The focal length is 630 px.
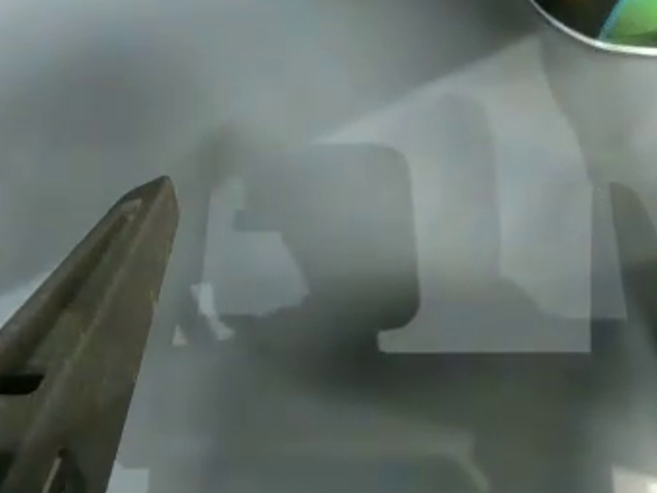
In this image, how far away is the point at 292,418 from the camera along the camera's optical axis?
0.138m

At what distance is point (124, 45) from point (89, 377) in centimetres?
11.7

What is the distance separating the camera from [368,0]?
0.179 m

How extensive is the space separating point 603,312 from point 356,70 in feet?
0.292

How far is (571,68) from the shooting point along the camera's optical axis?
0.168m

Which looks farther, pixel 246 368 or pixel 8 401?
pixel 246 368

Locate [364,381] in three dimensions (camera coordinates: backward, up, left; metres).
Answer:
(-0.141, -0.030, -0.008)

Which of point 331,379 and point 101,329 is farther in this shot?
point 331,379

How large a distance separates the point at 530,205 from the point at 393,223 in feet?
0.114

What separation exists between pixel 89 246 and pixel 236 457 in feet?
0.192

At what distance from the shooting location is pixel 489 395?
0.138 meters

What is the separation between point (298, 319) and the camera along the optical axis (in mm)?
146

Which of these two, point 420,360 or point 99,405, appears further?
point 420,360

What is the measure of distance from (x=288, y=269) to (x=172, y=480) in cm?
5.1

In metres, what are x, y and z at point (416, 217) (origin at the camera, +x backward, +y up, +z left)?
(-0.154, 0.007, -0.022)

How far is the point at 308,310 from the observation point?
0.147m

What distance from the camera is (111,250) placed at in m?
0.104

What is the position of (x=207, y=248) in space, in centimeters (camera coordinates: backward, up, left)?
(-15.4, 0.0, 2.8)

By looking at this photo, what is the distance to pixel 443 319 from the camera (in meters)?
0.145

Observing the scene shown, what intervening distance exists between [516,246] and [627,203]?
0.102 ft

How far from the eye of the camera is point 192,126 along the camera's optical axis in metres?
0.167
